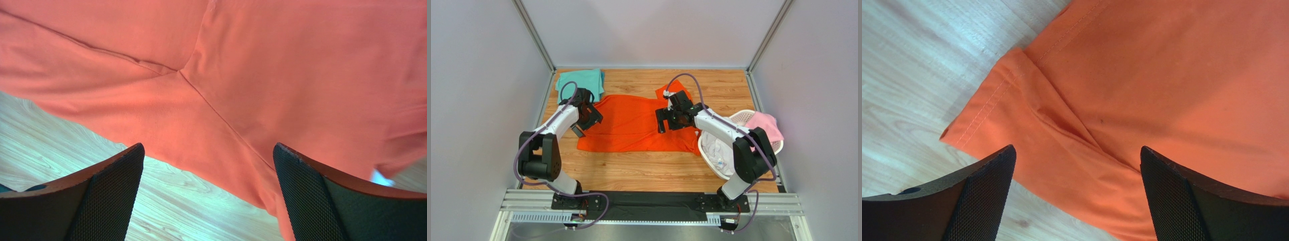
- Who's farther from the camera here, the surface at 924,167 or the surface at 1273,32?
- The surface at 924,167
- Find the distance between the orange cloth near 1163,75 and the camera. (in millimeters)
- Approximately 185 mm
- What's the camera's distance to the surface at 1101,154? (in millimeters)
- Approximately 222 mm
